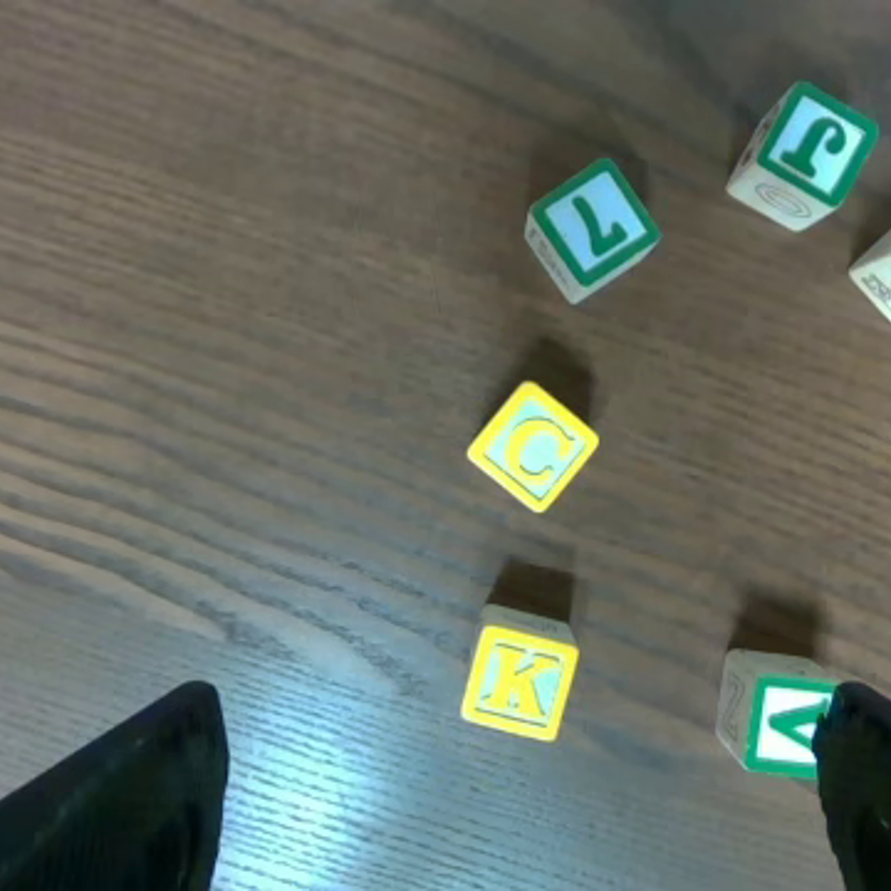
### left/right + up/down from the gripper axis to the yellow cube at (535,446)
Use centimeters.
0.6 cm right, then 3.5 cm down

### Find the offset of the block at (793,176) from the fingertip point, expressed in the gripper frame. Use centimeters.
8.5 cm right, then 3.8 cm up, then 18.6 cm forward

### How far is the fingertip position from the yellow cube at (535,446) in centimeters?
~15.1 cm

